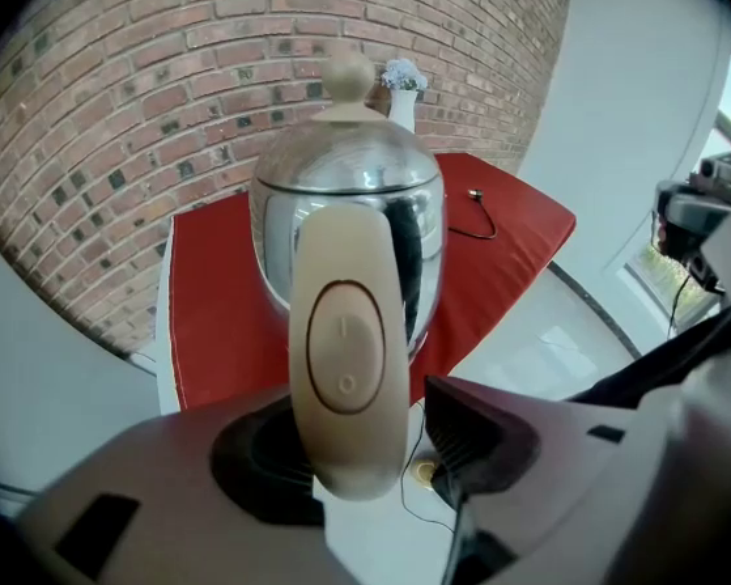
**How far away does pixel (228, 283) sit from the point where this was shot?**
Pixel (228, 283) sits about 0.279 m away.

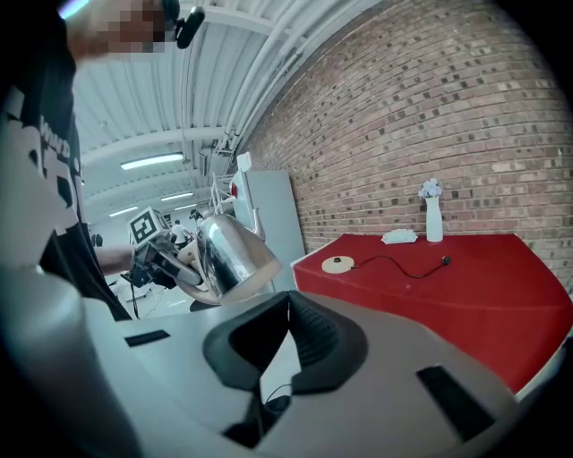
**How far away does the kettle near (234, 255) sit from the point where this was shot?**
The kettle near (234, 255) sits about 0.239 m away.

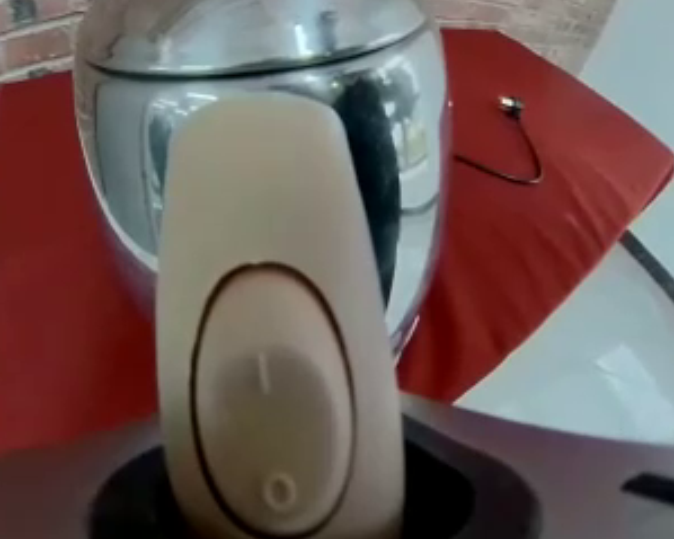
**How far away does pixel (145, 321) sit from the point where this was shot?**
Pixel (145, 321) sits about 0.219 m away.

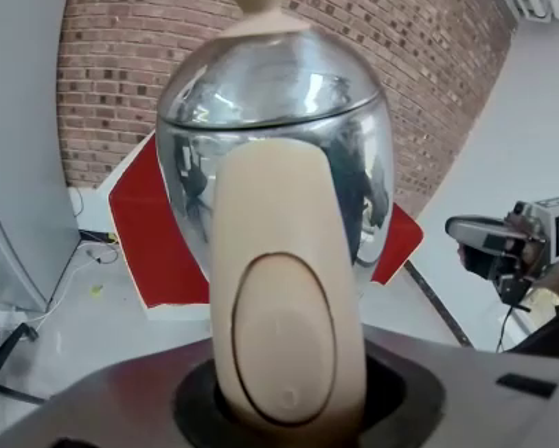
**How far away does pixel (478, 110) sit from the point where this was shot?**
Pixel (478, 110) sits about 1.136 m away.

